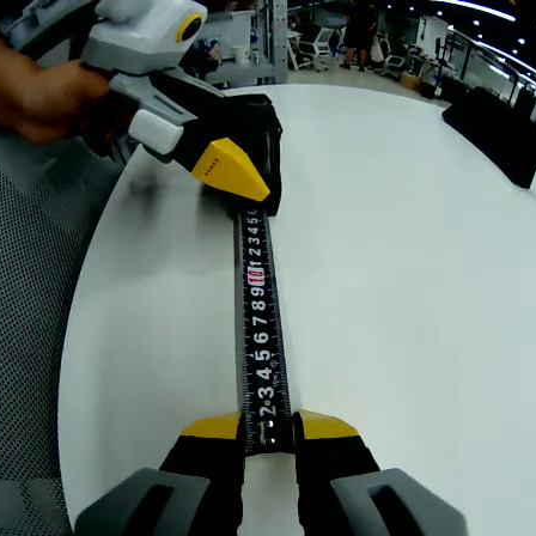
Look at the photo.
open gripper how much for the tape measure at pixel x=267, y=413?
2.2 cm.
Camera-to-tape measure at pixel x=267, y=413 range?
11.1 cm.
